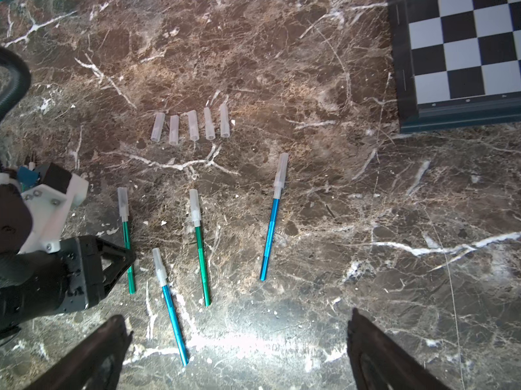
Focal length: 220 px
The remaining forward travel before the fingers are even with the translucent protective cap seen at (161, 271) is 6.3 inches.
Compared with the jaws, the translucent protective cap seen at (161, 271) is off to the left.
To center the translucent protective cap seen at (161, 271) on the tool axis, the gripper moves 3.9 inches left and 4.8 inches down.
